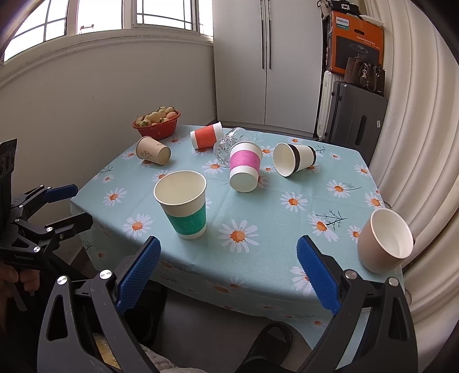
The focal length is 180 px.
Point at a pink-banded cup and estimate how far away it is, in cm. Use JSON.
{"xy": [244, 166], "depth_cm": 33.0}
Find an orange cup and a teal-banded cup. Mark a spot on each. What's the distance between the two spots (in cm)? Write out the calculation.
Orange cup: pixel (205, 135), depth ≈ 47.2 cm
Teal-banded cup: pixel (183, 204), depth ≈ 21.3 cm
Gap across the image ≈ 17.2 cm
Depth gap = 47.2 - 21.3 = 25.9 cm
Distance = sqrt(gap across the image^2 + depth gap^2) = sqrt(17.2^2 + 25.9^2) = 31.1 cm
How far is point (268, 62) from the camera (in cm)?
123.2
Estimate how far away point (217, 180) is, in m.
0.394
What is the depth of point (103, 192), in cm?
37.9
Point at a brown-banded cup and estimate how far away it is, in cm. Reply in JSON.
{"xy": [294, 158], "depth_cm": 34.8}
